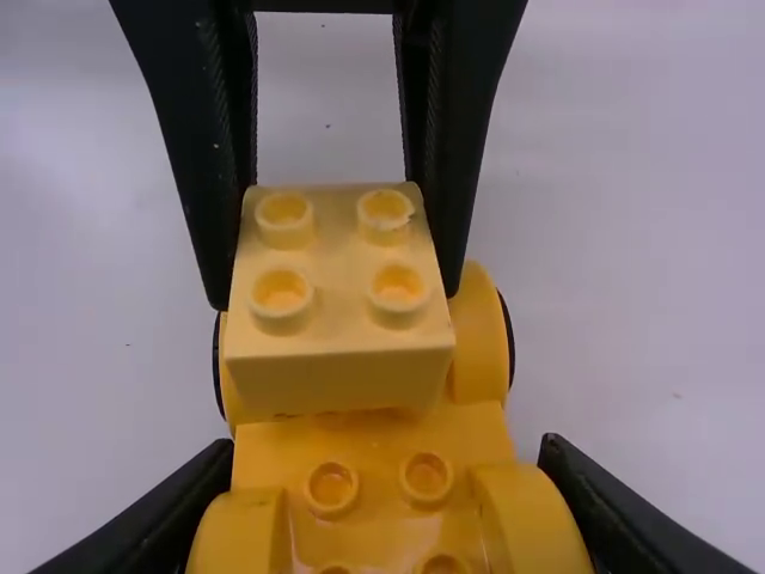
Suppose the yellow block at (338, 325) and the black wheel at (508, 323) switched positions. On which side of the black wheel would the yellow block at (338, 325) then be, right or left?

right

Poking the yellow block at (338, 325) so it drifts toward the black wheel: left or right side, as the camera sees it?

left

